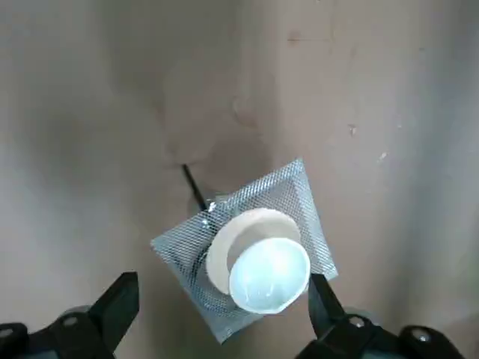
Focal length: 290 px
Sideways adjustment for the small white crucible at [268, 272], in cm? Roughly is fine. Number only. Use signs: + is left.
-3

How far in front of the end effector tip, along its axis, is the small white crucible at [268, 272], in cm? Roughly is fine. Number only.
6

